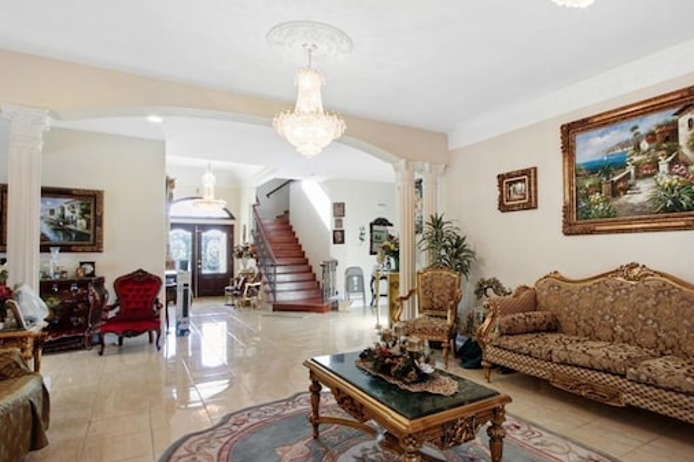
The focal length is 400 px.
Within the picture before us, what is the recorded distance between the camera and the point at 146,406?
353cm

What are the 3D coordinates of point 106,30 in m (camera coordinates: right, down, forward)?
(-1.93, -1.61, 3.48)

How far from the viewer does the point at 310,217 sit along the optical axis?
1115cm

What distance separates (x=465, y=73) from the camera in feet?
13.3

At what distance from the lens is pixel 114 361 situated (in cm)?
503

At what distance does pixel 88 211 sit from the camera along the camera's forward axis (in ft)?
19.9

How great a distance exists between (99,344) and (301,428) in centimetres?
422

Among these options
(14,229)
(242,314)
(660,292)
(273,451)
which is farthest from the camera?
(242,314)

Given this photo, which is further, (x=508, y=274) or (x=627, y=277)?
(x=508, y=274)

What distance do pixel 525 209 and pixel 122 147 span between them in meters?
5.82

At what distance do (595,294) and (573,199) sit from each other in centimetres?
108

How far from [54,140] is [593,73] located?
6.88 m

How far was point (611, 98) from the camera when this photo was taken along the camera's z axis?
3.91 metres

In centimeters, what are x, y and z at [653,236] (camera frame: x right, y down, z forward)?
(287, 5, 348)

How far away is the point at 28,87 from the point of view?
390 cm

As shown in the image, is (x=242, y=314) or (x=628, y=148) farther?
(x=242, y=314)

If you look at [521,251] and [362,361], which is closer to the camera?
[362,361]

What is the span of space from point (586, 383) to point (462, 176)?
3.41m

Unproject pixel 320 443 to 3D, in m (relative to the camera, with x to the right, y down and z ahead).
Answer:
(-0.18, 1.48, 2.73)

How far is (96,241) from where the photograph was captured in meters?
6.08

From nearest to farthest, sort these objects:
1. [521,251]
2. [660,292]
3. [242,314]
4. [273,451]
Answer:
[273,451], [660,292], [521,251], [242,314]

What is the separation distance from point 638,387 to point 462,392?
156 cm

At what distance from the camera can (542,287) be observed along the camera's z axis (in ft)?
13.9
